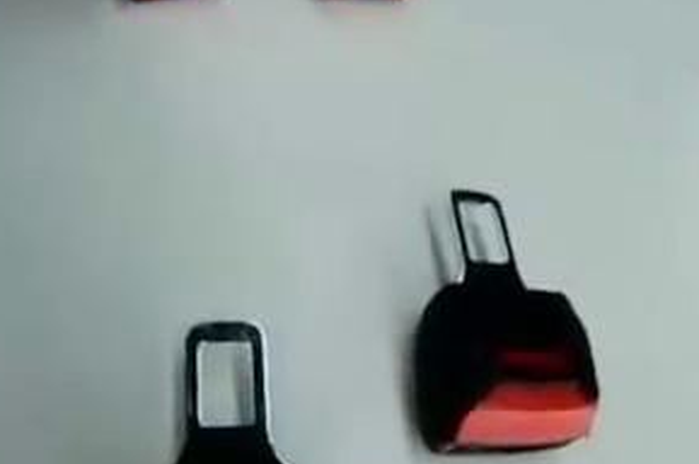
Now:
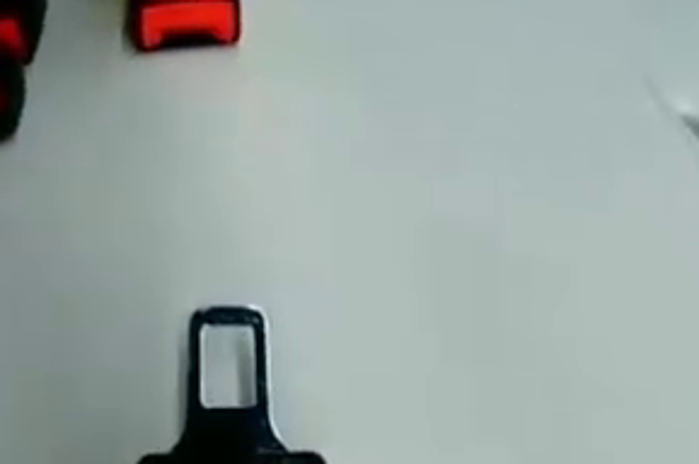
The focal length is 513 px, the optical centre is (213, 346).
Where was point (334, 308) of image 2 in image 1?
[513, 184]
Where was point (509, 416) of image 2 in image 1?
[639, 277]
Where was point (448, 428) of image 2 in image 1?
[604, 278]
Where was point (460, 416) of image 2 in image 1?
[610, 271]
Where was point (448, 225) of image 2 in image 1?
[574, 141]
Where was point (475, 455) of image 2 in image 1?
[624, 301]
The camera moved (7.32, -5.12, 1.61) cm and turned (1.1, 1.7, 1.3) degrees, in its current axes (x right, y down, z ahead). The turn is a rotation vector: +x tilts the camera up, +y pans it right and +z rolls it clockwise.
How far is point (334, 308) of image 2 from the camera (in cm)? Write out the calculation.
In image 1: (513, 184)
Lens distortion: too large to triangulate
Depth by eye ≈ 15.9 cm
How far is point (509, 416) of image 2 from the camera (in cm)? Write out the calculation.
In image 1: (639, 277)
Lens distortion: too large to triangulate
Depth by eye ≈ 14.3 cm
